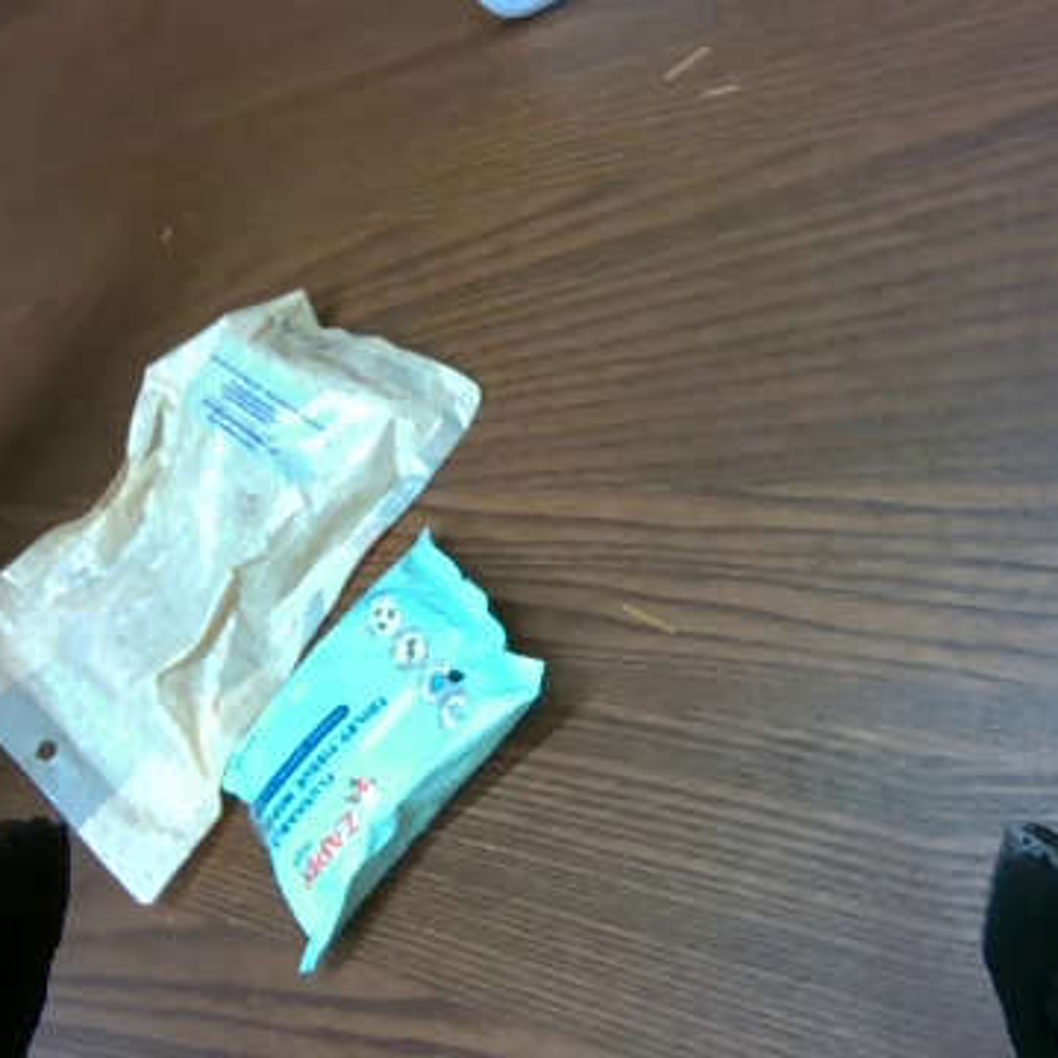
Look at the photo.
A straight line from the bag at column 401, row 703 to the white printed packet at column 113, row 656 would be 15.2 centimetres long.
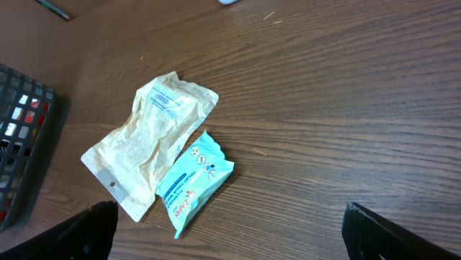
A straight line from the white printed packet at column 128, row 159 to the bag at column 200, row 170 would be 15.4 centimetres long.
